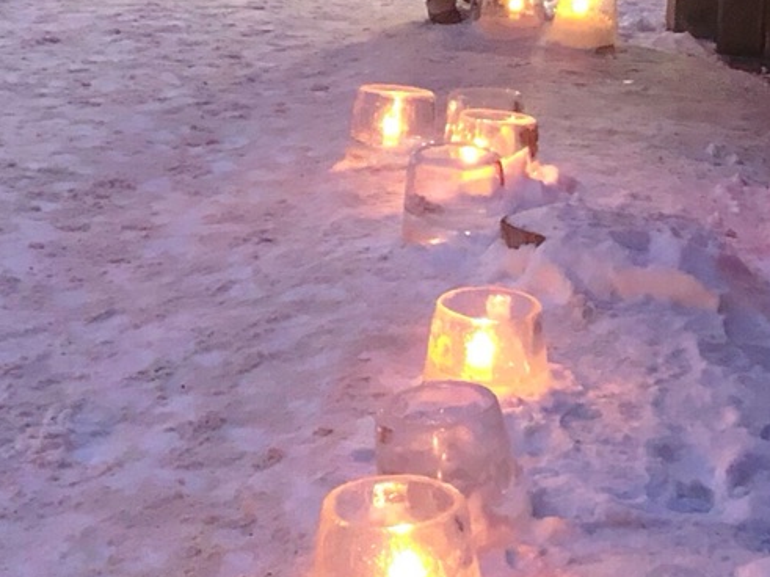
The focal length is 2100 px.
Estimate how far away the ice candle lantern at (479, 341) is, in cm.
525.4
